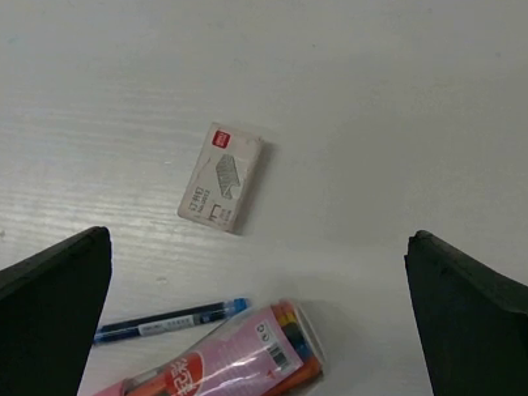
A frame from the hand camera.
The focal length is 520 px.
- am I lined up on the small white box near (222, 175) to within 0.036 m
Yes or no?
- no
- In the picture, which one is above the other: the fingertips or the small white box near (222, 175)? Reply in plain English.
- The small white box near (222, 175) appears above the fingertips in the picture.
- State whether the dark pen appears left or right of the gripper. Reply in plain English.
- Horizontally, the dark pen is offset from the gripper to the left.
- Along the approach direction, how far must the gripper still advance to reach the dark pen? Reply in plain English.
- The dark pen lies ahead of the gripper tips, along the gripper axis, by 0.032 m.
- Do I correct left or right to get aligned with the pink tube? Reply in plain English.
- Aligning the TCP with the pink tube requires a shift to the left.
